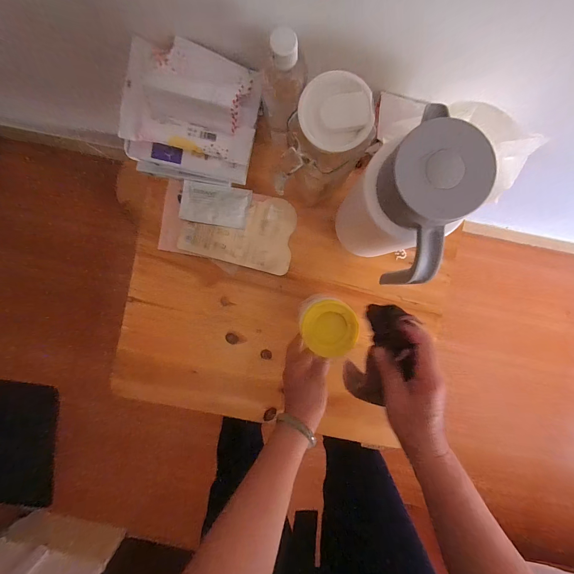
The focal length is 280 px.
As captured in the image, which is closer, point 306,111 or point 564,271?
point 306,111

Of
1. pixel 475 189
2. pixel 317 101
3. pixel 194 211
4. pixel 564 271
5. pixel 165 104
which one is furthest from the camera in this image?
pixel 564 271

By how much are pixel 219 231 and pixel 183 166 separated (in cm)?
11.6

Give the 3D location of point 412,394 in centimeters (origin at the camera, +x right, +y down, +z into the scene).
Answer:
(12.9, 11.1, 28.9)

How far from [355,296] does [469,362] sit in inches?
39.16

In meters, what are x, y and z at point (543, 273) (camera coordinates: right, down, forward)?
(0.957, -0.052, 1.044)

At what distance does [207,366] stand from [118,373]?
155 millimetres

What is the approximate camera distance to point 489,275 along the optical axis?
43.18 inches

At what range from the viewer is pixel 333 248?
49.2 centimetres

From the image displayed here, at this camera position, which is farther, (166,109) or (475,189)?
(166,109)

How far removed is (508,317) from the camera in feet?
3.687

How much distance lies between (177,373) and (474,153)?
0.527 m

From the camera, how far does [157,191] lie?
1.907 ft

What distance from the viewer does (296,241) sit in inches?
19.78

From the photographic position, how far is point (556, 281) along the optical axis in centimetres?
104.0

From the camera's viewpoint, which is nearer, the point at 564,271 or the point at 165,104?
the point at 165,104

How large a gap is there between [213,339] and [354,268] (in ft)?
0.943

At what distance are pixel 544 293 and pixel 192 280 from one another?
1269mm

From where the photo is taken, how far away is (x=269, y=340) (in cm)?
51.9

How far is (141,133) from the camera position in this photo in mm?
398

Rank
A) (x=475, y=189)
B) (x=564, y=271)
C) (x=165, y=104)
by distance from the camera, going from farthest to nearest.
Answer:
(x=564, y=271) → (x=165, y=104) → (x=475, y=189)

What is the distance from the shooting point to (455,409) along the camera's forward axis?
47.66 inches

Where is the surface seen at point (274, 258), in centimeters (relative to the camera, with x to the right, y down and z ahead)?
(-2.2, -5.2, 50.6)
